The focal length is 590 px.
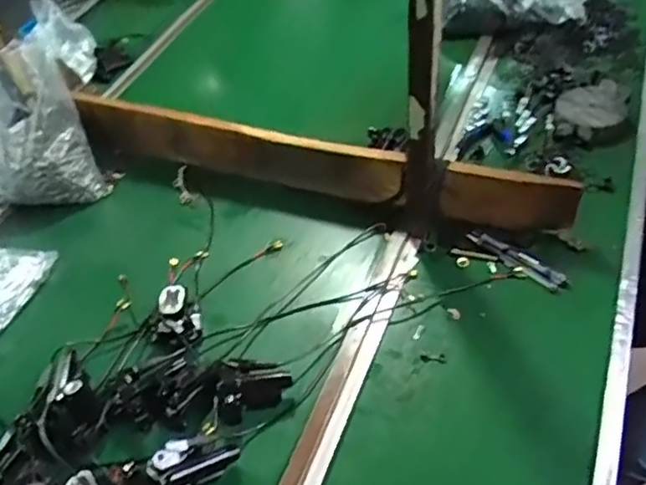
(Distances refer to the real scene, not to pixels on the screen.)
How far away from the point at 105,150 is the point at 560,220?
2.413ft

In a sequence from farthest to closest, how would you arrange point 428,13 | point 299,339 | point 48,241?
1. point 48,241
2. point 299,339
3. point 428,13

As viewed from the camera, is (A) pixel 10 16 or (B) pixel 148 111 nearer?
(B) pixel 148 111

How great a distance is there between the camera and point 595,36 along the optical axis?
1.083 m

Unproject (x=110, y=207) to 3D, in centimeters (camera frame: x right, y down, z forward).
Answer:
(-33.5, -5.5, 93.5)

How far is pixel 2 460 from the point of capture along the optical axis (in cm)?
62.6

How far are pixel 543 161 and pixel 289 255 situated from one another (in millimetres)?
393

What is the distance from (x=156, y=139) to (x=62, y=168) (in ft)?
0.494

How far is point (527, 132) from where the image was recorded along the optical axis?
914 mm

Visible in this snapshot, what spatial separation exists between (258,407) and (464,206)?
366mm

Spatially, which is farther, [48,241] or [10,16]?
[10,16]

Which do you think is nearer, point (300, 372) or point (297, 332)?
point (300, 372)

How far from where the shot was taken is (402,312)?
0.728 m

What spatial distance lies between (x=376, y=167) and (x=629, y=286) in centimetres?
34.4

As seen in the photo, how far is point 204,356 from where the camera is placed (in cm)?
70.9

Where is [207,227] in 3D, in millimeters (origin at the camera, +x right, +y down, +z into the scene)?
(-170, -23, 875)

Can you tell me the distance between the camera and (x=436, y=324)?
28.14 inches

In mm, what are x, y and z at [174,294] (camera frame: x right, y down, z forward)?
(-186, 65, 741)

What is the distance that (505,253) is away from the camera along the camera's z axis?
0.764 m

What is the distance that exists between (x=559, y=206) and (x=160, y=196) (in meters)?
0.582

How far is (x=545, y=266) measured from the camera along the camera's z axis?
735 mm

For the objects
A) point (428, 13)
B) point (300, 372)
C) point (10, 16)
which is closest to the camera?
point (428, 13)

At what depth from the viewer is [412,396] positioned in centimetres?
66.9
